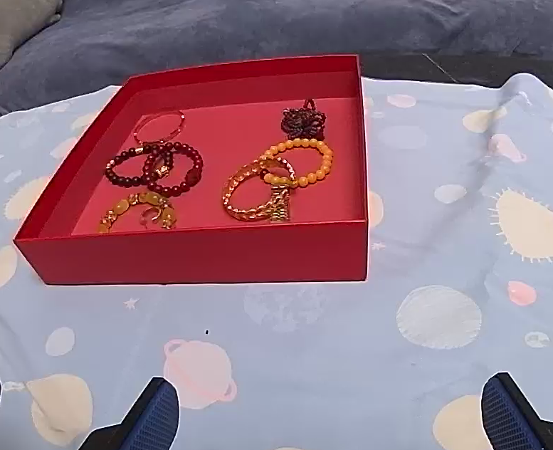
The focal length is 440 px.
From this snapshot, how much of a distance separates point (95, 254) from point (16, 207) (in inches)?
7.55

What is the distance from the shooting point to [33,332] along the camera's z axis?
270 millimetres

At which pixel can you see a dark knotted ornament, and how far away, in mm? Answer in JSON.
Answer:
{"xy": [304, 120], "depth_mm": 382}

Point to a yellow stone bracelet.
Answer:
(140, 213)

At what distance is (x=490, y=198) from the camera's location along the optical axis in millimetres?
282

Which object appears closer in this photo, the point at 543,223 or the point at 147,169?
the point at 543,223

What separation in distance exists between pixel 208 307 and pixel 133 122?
10.49 inches

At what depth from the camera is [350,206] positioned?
0.31 m

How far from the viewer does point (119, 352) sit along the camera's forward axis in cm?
25.0

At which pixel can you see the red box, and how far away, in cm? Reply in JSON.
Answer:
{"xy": [201, 255], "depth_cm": 25.9}

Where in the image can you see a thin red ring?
(161,124)

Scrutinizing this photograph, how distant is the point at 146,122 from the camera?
450 mm

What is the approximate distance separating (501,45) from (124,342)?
0.95m

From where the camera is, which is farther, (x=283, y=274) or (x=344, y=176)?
(x=344, y=176)

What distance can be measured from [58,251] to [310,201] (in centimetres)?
18.1

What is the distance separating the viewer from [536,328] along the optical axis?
0.21 metres

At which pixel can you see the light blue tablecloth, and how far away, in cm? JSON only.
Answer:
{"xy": [471, 359], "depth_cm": 21.0}

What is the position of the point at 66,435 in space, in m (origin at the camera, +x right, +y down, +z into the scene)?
(-0.124, 0.115, 0.212)

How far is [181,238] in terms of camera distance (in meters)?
0.25

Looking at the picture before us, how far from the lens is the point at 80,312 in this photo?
10.93 inches

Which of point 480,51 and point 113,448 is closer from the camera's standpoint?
point 113,448

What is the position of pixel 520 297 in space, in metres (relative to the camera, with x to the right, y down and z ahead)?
(0.144, 0.041, 0.231)
